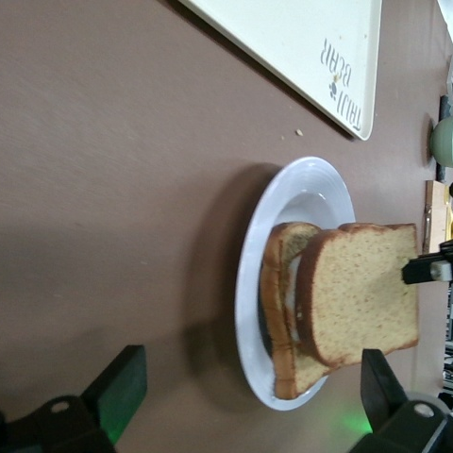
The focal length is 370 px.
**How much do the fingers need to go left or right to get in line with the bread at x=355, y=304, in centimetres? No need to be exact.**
7 centimetres right.

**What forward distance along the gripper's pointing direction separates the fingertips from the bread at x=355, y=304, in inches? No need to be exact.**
5 inches.

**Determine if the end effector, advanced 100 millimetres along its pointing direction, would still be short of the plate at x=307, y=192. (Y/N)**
Y.

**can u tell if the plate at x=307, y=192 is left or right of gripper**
Right.

